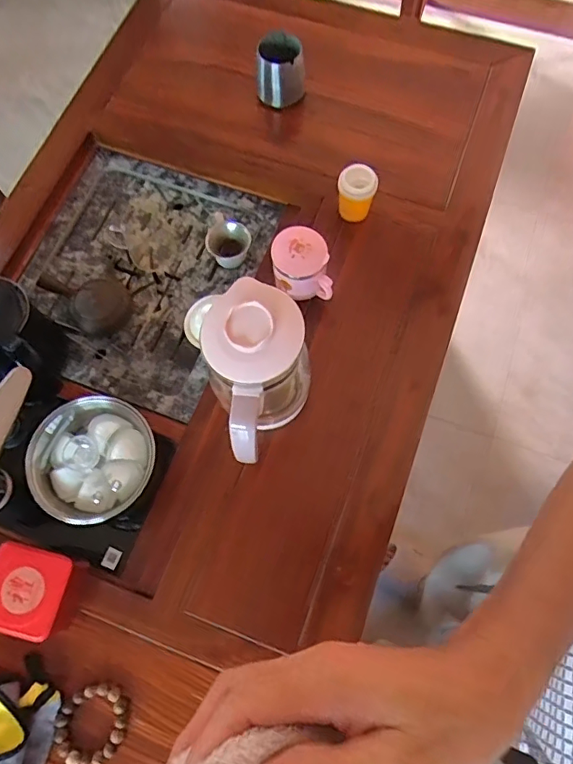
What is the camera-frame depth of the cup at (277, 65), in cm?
91.2
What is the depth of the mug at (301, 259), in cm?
77.0
